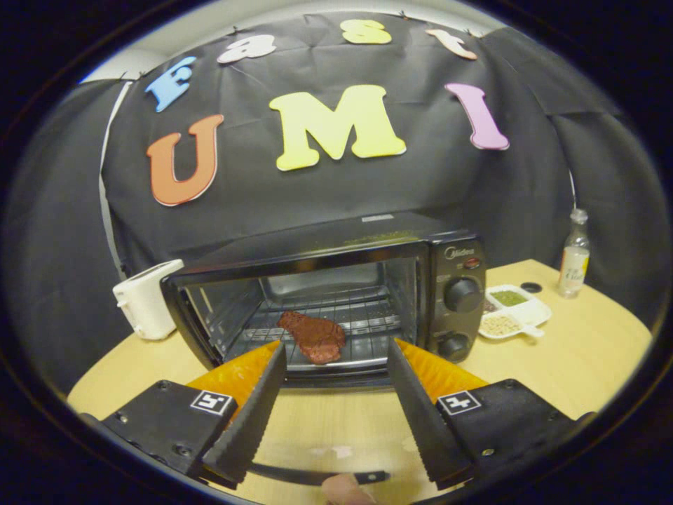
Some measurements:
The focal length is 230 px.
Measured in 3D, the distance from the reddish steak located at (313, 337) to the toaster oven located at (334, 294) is six inches.
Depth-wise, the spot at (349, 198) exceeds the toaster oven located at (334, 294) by six inches.
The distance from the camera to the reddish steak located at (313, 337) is ten inches.
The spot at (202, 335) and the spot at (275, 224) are sixteen inches apart.
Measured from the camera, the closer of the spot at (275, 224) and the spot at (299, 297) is the spot at (299, 297).
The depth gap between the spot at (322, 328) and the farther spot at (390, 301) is three inches.
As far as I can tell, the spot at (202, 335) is nine inches from the camera.
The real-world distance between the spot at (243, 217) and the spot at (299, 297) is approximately twelve inches.
